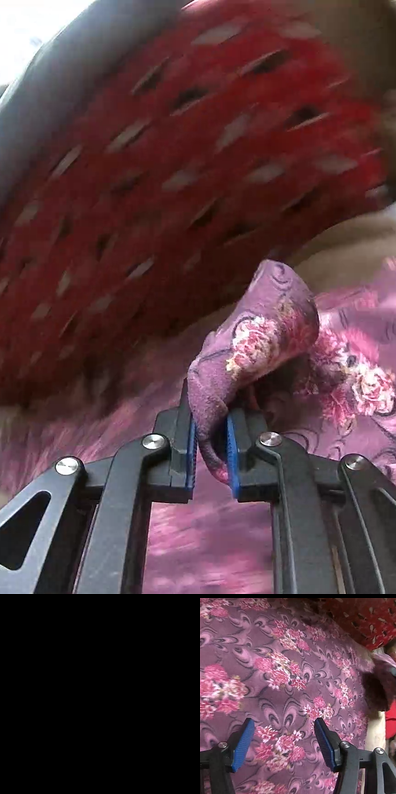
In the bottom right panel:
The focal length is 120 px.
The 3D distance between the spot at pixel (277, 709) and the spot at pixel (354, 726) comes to 19.4 centimetres.
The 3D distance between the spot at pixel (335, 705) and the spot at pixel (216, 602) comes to 27.4 centimetres.
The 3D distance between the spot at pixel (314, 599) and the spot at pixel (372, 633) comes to 27.2 centimetres.
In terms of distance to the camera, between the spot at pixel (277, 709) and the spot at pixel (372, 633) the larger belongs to the spot at pixel (372, 633).
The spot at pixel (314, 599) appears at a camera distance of 29.5 centimetres.
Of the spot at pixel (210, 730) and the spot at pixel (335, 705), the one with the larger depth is the spot at pixel (335, 705).
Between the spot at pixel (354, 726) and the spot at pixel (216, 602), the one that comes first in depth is the spot at pixel (216, 602).
